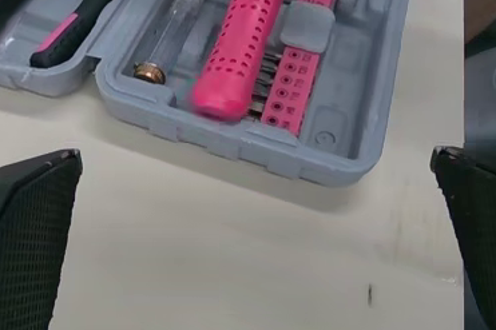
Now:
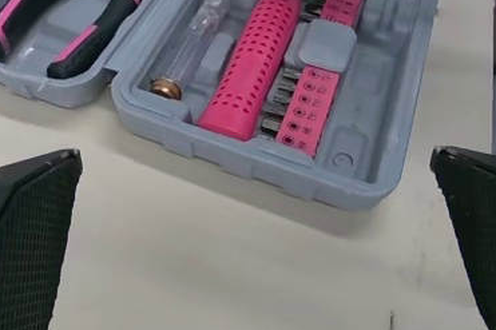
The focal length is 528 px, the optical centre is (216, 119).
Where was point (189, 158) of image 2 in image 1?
[175, 142]
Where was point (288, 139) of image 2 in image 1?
[272, 119]
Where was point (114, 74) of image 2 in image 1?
[97, 61]
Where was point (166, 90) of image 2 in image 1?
[150, 74]
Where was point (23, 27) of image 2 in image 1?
[2, 17]
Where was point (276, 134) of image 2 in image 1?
[260, 115]
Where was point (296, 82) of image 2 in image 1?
[277, 63]
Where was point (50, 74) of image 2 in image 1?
[33, 63]
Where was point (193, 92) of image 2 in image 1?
[176, 76]
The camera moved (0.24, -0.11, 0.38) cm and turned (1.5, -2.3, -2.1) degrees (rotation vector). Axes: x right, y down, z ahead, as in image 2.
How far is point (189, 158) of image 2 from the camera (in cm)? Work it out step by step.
Match in image 1: (175, 142)
Lens distortion: small
Without the rotation = (175, 142) rotated by (-1.5, 2.3, 2.1) degrees = (195, 155)
Shift in x = 195 - 189 = 6 px, too small to triangulate
Depth by eye ~ 22.2 cm
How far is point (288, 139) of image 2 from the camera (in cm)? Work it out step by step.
Match in image 1: (272, 119)
Lens distortion: small
Without the rotation = (272, 119) rotated by (-1.5, 2.3, 2.1) degrees = (293, 135)
Shift in x = 293 - 288 = 5 px, too small to triangulate
Depth by eye ~ 20.9 cm
